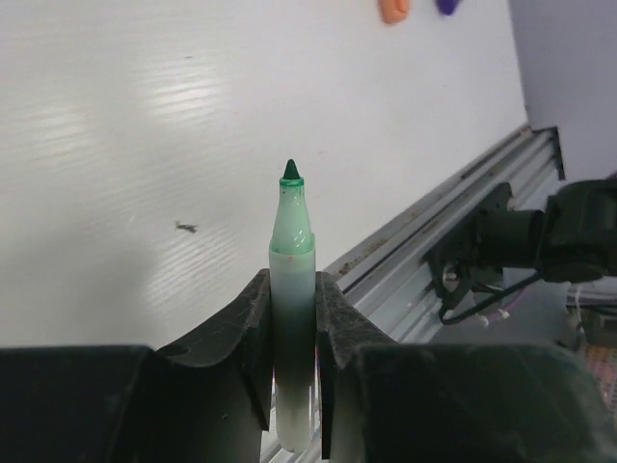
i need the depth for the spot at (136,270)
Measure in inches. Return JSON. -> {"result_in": 7.4}
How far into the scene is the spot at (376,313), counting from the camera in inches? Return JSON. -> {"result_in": 12.5}
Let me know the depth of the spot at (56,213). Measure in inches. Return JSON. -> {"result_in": 6.5}
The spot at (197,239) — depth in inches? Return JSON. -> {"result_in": 8.3}
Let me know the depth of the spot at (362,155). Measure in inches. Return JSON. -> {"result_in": 11.9}
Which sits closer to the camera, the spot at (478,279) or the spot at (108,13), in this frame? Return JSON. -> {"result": "spot at (108,13)"}
